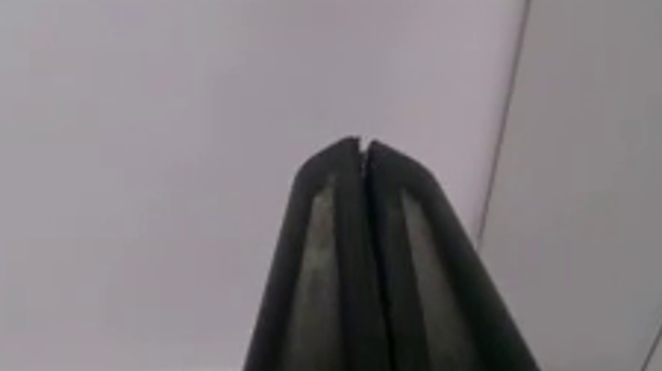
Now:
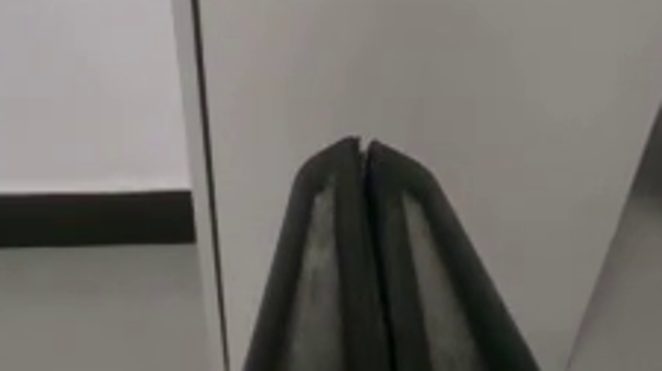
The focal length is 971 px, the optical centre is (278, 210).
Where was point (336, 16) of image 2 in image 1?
out of view
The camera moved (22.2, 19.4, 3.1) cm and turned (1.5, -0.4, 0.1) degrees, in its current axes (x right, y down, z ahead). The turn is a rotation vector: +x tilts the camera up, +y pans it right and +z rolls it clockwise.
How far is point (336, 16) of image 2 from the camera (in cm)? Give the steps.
In image 1: out of view, so can't triangulate
Depth: about 43.2 cm
